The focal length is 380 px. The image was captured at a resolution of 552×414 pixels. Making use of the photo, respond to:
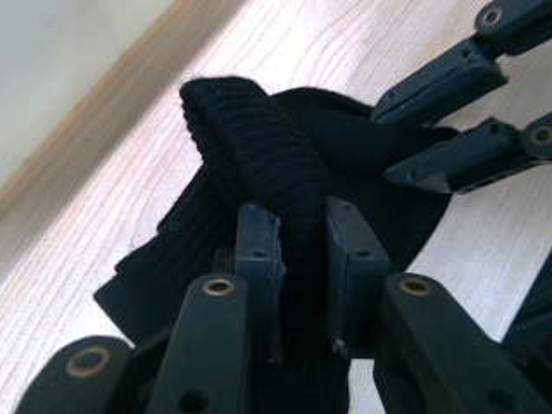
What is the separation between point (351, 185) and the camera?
131 mm

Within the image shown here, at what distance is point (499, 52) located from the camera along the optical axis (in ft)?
0.405

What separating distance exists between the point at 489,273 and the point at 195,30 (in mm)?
157

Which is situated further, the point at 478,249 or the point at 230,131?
the point at 478,249

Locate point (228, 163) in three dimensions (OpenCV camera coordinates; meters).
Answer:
(-0.013, -0.012, 0.099)

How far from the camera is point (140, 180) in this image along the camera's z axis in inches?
5.77

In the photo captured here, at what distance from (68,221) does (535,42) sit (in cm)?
17.4

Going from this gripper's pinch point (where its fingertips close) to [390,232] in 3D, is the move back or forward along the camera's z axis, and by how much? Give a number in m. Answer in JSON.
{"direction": "forward", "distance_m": 0.021}

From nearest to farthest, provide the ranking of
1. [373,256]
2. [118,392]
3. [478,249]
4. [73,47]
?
1. [118,392]
2. [373,256]
3. [73,47]
4. [478,249]

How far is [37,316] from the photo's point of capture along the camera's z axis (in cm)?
13.4

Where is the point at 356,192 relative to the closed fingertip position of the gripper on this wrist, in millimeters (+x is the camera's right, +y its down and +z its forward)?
(24, -13, 17)

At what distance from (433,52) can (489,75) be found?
0.171 ft

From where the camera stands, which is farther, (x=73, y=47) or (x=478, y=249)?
(x=478, y=249)

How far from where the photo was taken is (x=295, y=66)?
0.161 m

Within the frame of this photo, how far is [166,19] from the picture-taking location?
0.525 ft

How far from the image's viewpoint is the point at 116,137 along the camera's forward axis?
14.9cm

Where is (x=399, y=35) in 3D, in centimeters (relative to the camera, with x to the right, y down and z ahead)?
(5.4, -7.6, 16.8)

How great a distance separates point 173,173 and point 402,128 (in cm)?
8.7

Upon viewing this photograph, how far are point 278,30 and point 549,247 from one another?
0.470 ft

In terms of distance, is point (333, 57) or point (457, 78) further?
point (333, 57)

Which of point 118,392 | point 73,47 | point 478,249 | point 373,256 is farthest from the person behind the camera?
point 478,249

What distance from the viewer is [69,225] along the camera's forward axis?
5.56 inches

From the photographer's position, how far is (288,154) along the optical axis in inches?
3.85

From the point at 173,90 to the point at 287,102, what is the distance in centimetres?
5.2

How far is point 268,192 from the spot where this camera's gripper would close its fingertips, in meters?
0.023

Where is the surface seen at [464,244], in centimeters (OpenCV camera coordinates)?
(7.5, 1.5, 15.2)

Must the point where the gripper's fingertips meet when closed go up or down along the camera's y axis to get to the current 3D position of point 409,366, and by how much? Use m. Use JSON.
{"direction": "down", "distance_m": 0.017}
